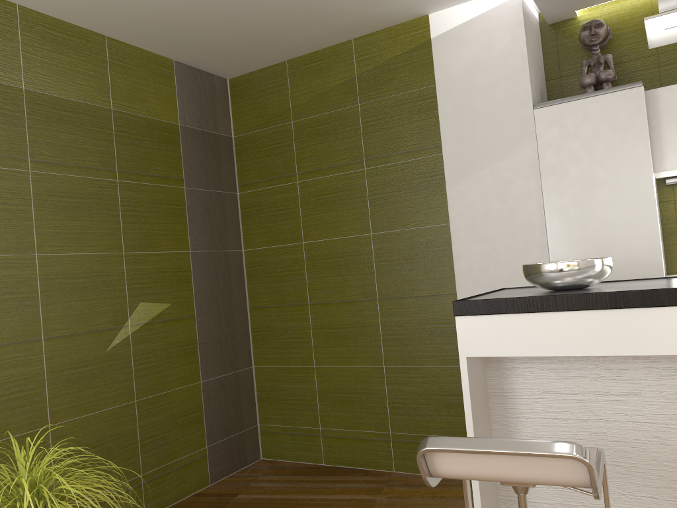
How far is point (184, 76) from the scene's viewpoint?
389cm

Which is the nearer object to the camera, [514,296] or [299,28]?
[514,296]

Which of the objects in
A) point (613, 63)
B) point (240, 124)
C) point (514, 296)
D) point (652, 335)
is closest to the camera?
point (652, 335)

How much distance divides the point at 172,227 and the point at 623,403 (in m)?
2.70

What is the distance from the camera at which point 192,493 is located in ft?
11.8

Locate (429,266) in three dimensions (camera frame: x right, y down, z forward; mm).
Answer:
(545, 73, 3518)

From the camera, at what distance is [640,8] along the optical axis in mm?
3343

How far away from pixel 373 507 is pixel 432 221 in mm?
1639

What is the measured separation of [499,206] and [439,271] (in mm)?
515

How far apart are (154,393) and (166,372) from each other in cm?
14

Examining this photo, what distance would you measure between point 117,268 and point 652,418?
106 inches

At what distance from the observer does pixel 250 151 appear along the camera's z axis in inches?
165

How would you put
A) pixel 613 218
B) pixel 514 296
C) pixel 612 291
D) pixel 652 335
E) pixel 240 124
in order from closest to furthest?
pixel 652 335
pixel 612 291
pixel 514 296
pixel 613 218
pixel 240 124

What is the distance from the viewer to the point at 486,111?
333 cm

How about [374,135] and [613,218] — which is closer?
[613,218]

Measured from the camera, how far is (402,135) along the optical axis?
3590 millimetres

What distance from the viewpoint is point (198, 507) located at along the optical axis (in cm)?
338

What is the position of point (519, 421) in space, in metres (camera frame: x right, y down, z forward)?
(0.66, 0.61, 2.14)

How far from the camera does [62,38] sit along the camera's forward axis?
10.3ft

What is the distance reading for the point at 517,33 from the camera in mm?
3232

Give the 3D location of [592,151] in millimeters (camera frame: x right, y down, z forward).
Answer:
(1321, -536, 3055)

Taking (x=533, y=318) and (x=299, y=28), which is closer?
(x=533, y=318)

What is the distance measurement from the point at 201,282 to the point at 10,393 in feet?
4.49
